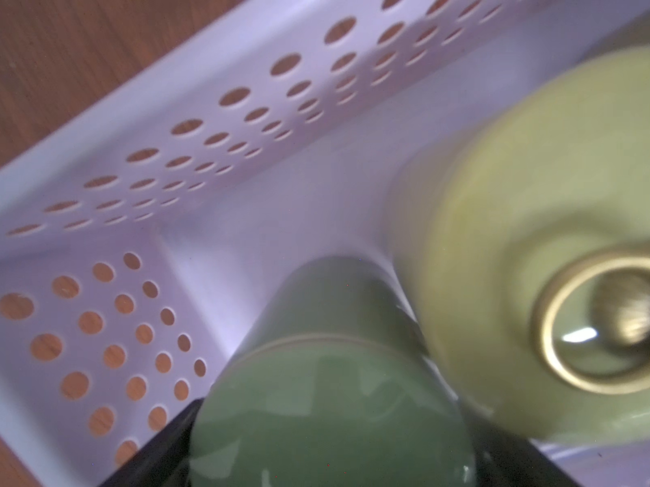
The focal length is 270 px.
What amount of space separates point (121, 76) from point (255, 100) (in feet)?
0.345

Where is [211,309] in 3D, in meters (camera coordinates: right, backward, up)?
(-0.067, -0.165, -0.037)

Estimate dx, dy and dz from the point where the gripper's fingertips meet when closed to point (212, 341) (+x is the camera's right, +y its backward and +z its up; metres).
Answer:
(-0.071, -0.071, -0.003)

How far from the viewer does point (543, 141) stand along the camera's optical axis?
0.159 feet

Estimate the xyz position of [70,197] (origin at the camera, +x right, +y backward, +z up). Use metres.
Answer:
(-0.075, -0.085, 0.013)

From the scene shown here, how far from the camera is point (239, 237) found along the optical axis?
154 mm

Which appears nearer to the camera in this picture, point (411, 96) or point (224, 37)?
point (224, 37)

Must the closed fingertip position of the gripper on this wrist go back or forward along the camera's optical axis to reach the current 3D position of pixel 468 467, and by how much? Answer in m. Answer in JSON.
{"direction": "back", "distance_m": 0.031}

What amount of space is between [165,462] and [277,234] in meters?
0.101

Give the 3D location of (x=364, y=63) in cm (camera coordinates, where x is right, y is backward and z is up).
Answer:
(1.4, -9.2, 5.7)

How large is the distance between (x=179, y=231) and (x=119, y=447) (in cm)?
9.3

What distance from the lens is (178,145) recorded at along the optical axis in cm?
8.8

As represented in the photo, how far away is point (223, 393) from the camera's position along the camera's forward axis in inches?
2.67

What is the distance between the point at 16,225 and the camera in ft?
0.278

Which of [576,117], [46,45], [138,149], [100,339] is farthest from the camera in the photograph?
[46,45]

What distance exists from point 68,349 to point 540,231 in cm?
14.8

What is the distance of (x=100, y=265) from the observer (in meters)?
0.125

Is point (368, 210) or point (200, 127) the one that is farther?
point (368, 210)

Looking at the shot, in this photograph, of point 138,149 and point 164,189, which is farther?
point 164,189

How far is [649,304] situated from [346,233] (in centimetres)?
11.2

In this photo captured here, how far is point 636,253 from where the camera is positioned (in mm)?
43

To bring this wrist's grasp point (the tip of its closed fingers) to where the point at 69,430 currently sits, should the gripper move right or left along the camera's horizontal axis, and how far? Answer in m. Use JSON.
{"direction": "left", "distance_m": 0.090}

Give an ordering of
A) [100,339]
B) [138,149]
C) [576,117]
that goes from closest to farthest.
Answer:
1. [576,117]
2. [138,149]
3. [100,339]

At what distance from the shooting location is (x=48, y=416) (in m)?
0.091

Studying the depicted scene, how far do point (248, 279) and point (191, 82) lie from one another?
107mm

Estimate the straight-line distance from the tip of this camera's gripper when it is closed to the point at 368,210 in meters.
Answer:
0.086

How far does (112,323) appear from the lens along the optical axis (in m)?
0.120
